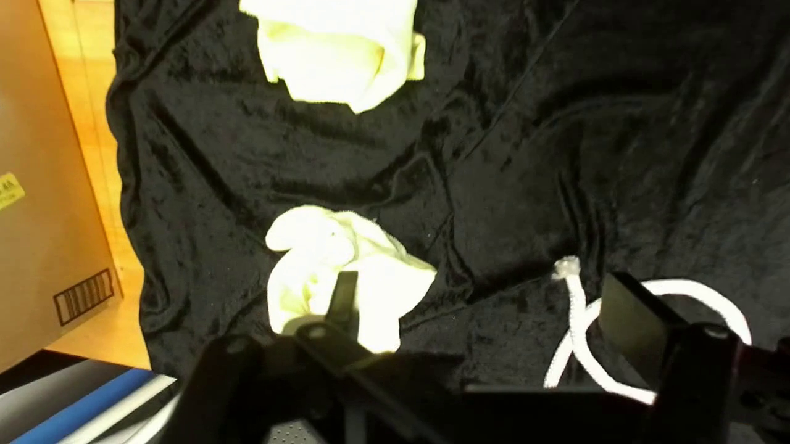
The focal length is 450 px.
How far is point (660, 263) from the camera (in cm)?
42.7
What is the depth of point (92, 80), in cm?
49.0
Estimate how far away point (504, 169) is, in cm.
42.9
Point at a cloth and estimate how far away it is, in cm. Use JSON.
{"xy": [347, 39], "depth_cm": 37.4}
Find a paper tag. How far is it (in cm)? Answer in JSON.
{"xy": [12, 193], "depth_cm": 44.3}
